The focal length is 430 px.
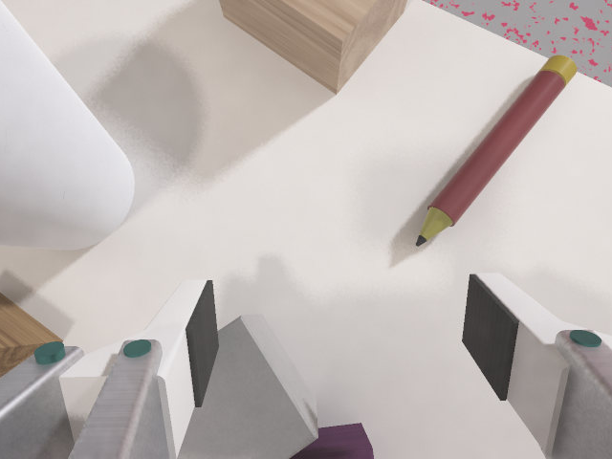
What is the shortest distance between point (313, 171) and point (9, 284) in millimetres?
128

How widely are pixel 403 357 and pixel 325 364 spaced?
29 millimetres

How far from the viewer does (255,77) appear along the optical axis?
0.594ft

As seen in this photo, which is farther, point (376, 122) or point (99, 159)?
point (376, 122)

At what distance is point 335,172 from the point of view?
0.17m

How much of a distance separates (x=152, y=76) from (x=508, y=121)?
145mm

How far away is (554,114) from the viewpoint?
176 mm

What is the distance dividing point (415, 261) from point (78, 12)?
18.1 centimetres

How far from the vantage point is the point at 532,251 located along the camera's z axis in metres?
0.17

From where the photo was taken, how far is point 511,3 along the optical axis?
7.40 inches

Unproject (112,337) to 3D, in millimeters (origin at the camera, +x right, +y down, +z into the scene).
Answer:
(-74, 41, 161)

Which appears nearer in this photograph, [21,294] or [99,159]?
[99,159]

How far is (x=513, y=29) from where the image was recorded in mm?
186

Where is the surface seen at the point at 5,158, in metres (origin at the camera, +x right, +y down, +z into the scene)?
(-0.066, -0.016, 0.093)

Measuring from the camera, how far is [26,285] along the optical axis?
16.5cm

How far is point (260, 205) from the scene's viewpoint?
0.17m
